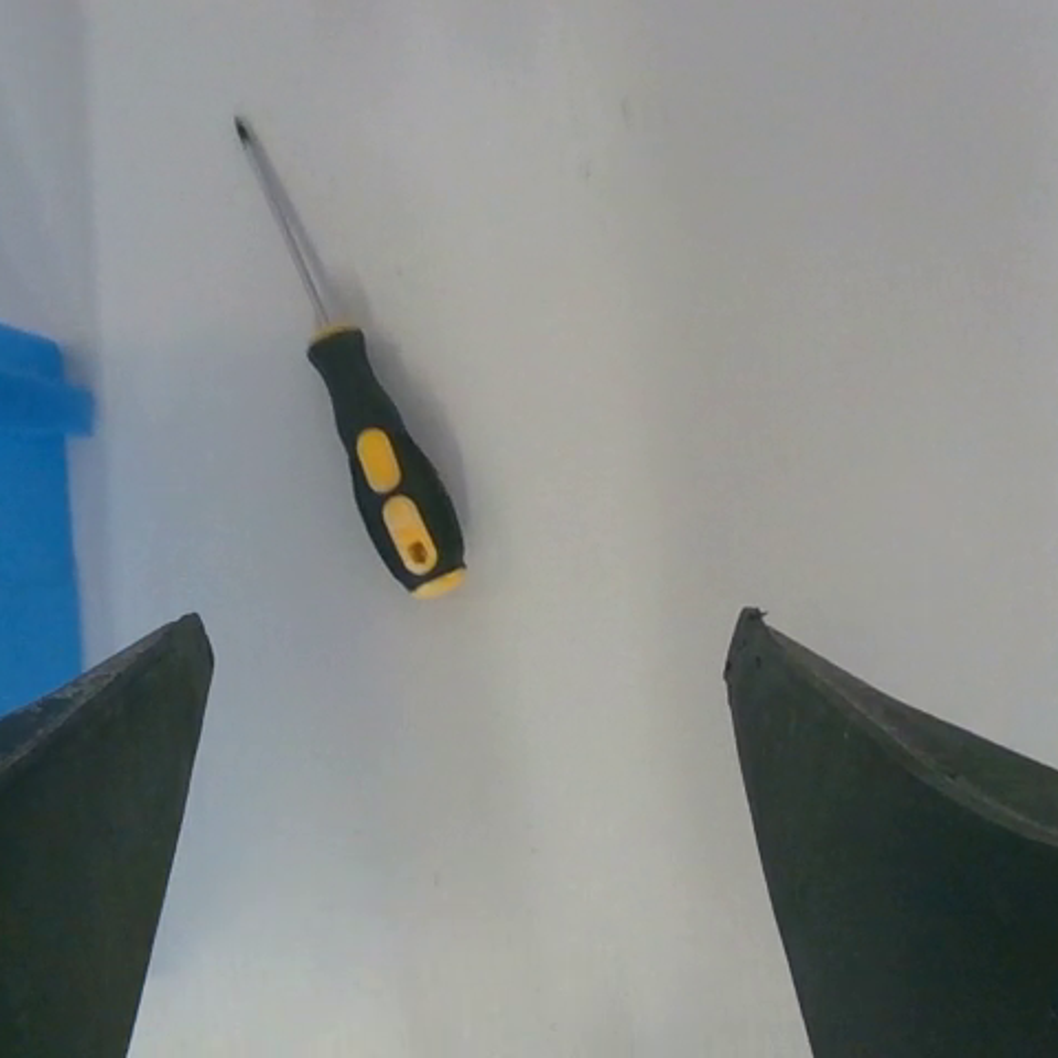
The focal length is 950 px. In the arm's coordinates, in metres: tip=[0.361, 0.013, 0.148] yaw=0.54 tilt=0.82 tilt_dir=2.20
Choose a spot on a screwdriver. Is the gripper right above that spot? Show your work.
Screwdriver: pixel (408, 512)
Where the gripper would land: (514, 549)
Gap right in the picture ≈ -0.029 m
Gap up in the picture ≈ 0.013 m
Picture right, in the arm's axes = (cos(yaw), sin(yaw)) = (cos(0.54), sin(0.54)) = (0.858, 0.514)
Picture up, in the arm's axes = (-sin(yaw), cos(yaw)) = (-0.514, 0.858)
Move = gap right × picture right + gap up × picture up = -0.029 × (0.858, 0.514) + 0.013 × (-0.514, 0.858) = (-0.032, -0.004) m
New position = tip + move = (0.361, 0.013) + (-0.032, -0.004) = (0.329, 0.009) m
Distance to move = √((-0.032)² + (-0.004)²) = 0.032 m
Lined up (within 0.02 m)? 0.032 ≥ 0.02, so no
